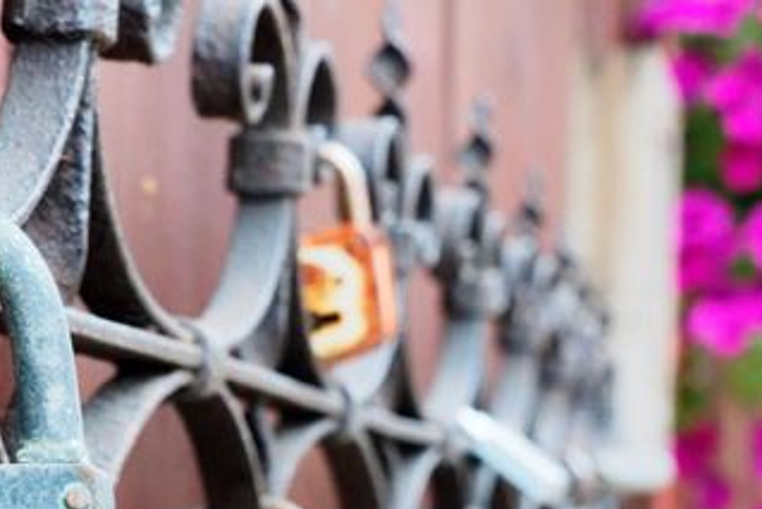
- What does the small padlock near (x=347, y=271) measure lengthwise? Answer in centimetres. Return JSON.
- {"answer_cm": 7.7}
- Estimate the distance between the camera and the small padlock near (x=347, y=271). Answer in centimetres. Return JSON.
- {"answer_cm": 101.3}
